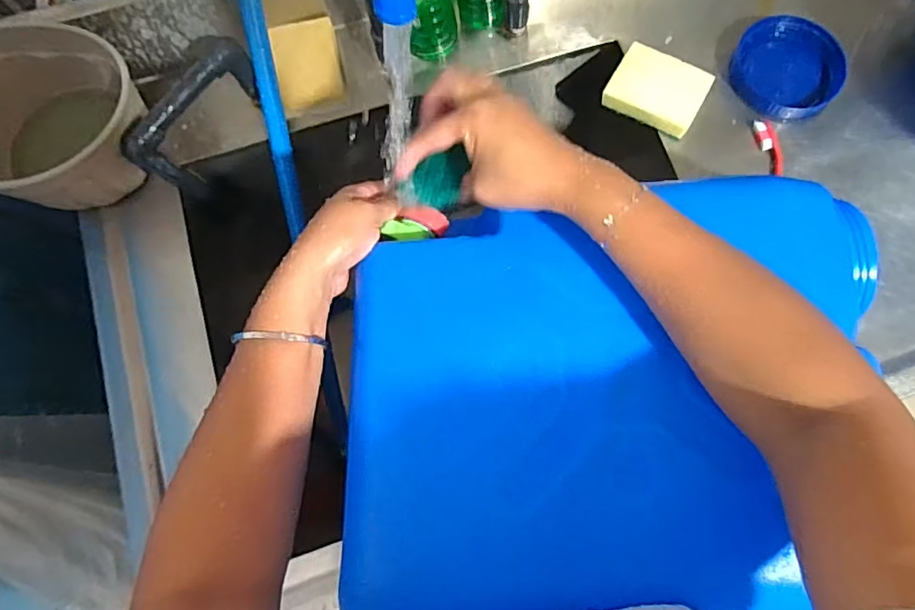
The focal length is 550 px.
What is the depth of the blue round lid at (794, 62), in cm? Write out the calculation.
Opposite edges: (727, 68), (847, 68)
Actual span ≈ 14.0 cm
Span in pixels = 847 − 727 = 120 px
Distance = focal length × actual span ÷ span in pixels = 550 × 14.0 ÷ 120 = 64.2 cm
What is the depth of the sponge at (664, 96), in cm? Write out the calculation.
Opposite edges: (615, 69), (700, 109)
Actual span ≈ 10.6 cm
Span in pixels = √((700 − 615)² + (109 − 69)²) = 94 px
Distance = focal length × actual span ÷ span in pixels = 550 × 10.6 ÷ 94 = 62.0 cm
